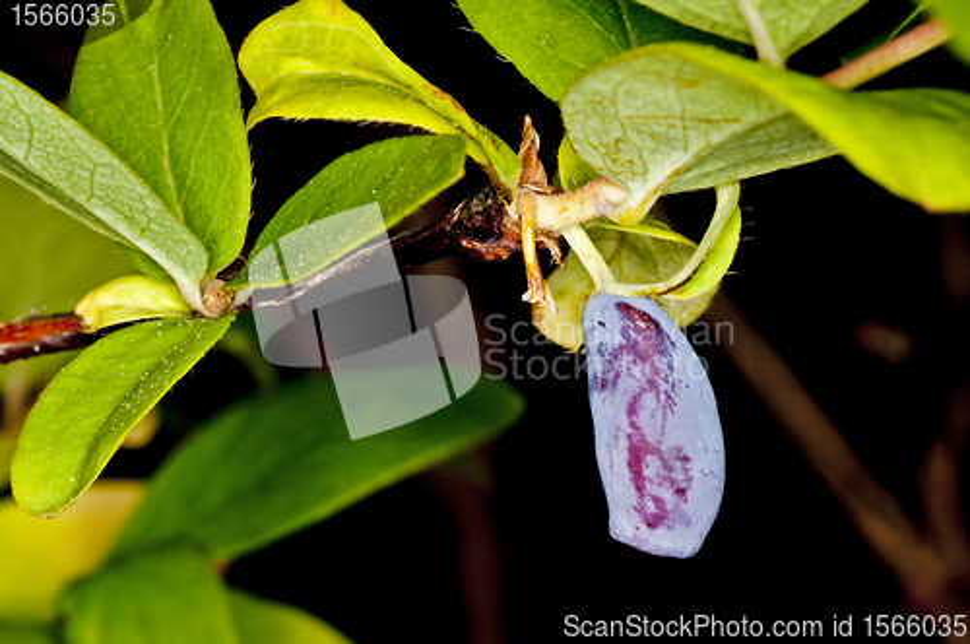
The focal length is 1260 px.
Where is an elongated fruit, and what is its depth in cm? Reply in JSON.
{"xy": [652, 427], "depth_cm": 9.8}
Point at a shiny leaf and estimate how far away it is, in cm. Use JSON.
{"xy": [679, 127], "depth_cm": 8.7}
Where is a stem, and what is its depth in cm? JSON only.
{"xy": [889, 55], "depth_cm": 8.7}
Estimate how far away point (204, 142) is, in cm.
10.8
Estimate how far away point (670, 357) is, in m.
0.099
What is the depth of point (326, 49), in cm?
10.2
